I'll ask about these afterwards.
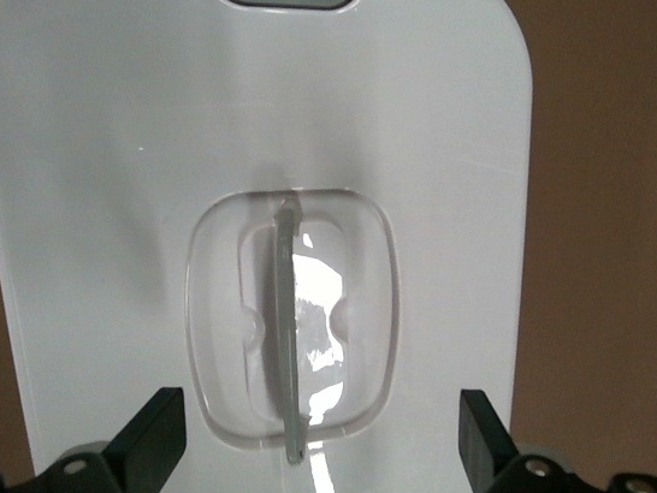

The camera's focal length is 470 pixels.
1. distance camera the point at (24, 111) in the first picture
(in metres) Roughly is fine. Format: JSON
{"value_m": 0.18}
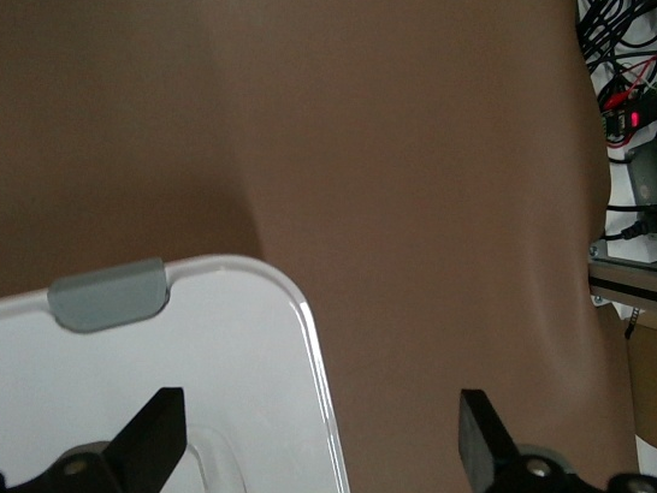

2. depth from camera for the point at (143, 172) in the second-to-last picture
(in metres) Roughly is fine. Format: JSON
{"value_m": 0.19}
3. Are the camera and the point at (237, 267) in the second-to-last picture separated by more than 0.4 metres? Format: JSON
{"value": false}
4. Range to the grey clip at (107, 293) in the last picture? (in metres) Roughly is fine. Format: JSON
{"value_m": 0.28}
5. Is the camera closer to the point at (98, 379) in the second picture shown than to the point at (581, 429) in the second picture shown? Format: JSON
{"value": true}
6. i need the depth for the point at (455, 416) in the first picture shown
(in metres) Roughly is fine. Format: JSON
{"value_m": 0.24}
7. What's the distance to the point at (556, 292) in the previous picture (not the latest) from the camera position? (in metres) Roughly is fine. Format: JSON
{"value_m": 0.40}
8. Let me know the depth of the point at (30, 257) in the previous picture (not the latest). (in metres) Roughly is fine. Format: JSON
{"value_m": 0.20}
